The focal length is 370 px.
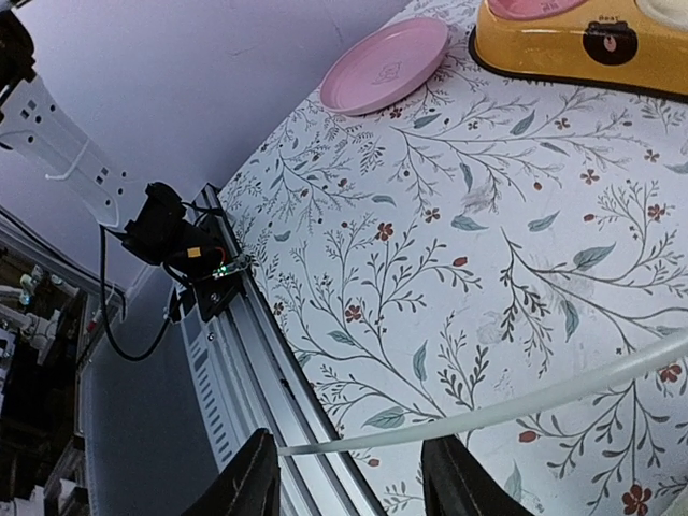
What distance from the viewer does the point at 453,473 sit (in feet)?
0.218

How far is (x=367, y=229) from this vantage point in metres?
0.335

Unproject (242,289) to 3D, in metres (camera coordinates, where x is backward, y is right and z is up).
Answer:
(-0.407, -0.118, -0.038)

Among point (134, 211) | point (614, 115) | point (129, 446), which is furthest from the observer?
point (129, 446)

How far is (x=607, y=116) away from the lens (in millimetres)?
231

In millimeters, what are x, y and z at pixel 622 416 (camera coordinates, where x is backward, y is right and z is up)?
(-147, 151, -87)

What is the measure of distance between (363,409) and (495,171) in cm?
21.2

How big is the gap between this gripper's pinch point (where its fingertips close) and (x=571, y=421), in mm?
149

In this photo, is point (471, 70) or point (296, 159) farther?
point (296, 159)

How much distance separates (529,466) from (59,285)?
1.217m

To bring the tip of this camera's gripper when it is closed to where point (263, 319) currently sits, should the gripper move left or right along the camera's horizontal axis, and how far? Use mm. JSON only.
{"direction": "left", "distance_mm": 84}

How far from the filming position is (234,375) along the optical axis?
1.113ft

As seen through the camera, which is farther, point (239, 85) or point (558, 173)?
point (239, 85)

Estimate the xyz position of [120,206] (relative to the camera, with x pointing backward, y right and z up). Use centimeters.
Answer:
(-33.5, -23.7, 5.2)

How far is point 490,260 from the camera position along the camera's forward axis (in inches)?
9.70

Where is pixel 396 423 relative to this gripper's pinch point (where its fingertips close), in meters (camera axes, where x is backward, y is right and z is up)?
(-0.134, 0.033, -0.059)

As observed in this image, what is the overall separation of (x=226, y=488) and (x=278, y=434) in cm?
24.1

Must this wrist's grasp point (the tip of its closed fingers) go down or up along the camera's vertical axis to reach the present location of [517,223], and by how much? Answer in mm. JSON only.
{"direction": "up", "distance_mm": 76}

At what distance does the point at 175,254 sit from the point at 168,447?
9.12 inches

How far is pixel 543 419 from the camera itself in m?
0.174

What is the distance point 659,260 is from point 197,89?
2.126 ft

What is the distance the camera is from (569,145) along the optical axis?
9.64 inches

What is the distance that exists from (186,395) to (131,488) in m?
0.180

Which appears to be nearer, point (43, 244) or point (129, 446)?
point (129, 446)

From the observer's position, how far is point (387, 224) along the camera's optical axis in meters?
0.322

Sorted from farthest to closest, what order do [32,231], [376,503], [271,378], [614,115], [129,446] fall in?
[32,231], [129,446], [271,378], [614,115], [376,503]

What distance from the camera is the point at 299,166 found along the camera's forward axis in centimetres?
46.7
